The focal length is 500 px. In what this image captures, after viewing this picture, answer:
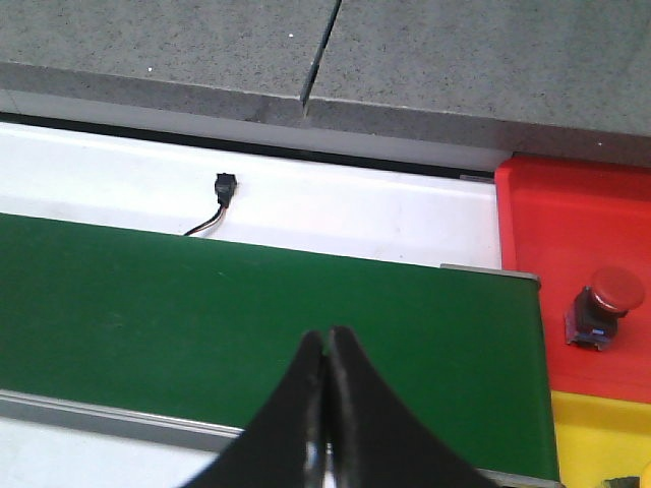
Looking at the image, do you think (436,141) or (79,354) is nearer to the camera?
(79,354)

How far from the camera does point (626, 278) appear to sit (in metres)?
0.388

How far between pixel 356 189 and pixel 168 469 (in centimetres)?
32.4

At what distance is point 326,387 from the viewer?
0.291 feet

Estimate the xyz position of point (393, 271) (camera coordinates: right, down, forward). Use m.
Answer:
(0.052, 0.031, 0.404)

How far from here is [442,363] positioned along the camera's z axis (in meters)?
0.357

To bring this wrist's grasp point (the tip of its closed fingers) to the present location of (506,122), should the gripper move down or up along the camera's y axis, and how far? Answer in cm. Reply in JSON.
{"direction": "up", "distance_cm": 13.8}

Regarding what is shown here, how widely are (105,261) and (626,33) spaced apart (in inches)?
23.63

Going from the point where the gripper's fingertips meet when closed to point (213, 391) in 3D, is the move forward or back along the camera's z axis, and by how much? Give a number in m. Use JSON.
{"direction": "forward", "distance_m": 0.234}

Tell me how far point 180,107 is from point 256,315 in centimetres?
28.1

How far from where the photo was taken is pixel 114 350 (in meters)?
0.369

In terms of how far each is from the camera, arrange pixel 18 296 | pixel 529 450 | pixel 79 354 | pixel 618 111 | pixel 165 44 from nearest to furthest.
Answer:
pixel 529 450
pixel 79 354
pixel 18 296
pixel 618 111
pixel 165 44

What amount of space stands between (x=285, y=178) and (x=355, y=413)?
502mm

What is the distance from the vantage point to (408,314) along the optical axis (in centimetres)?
38.2

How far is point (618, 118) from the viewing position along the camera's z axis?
0.473m

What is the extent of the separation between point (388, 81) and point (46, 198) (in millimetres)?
395

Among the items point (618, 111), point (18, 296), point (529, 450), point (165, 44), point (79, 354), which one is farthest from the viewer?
point (165, 44)

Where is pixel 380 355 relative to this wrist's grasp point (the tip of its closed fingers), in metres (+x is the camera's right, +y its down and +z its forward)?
(0.037, 0.057, 0.246)

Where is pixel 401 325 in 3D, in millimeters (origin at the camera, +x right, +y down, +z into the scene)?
(54, 70, 376)

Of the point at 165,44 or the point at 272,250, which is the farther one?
the point at 165,44

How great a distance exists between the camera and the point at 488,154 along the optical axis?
527 mm

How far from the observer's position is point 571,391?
37.9 centimetres

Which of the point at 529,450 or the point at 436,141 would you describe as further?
the point at 436,141

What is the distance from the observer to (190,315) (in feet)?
1.270

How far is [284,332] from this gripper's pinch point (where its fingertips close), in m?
0.266

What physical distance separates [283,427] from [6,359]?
0.374m

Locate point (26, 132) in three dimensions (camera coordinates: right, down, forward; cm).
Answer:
(-37.7, -12.6, 62.7)
